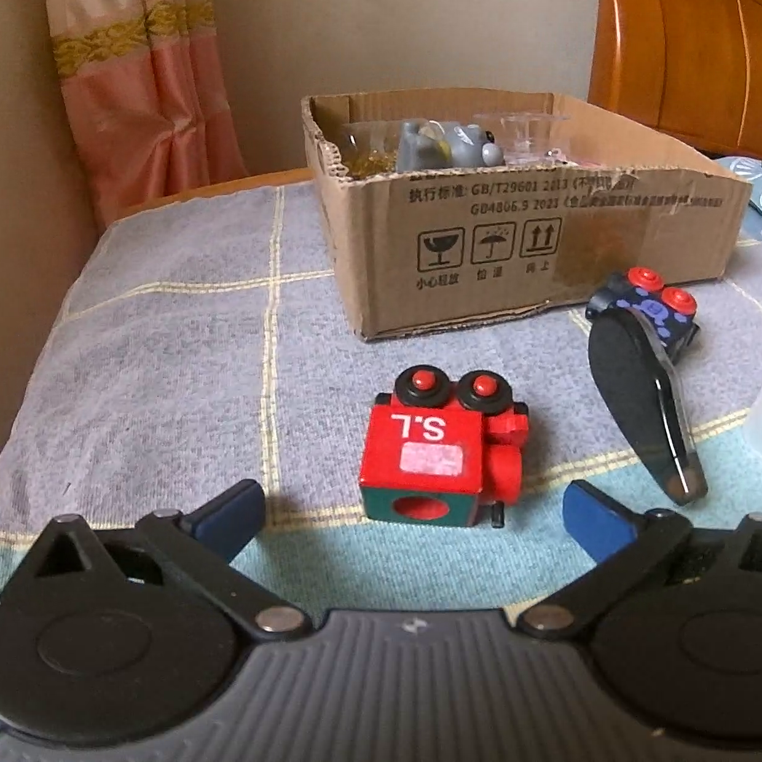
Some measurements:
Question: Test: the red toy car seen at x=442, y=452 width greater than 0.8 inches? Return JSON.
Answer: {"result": true}

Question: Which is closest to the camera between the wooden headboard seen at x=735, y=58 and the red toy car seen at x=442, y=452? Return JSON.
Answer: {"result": "red toy car"}

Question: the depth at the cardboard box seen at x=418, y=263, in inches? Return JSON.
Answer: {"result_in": 7}

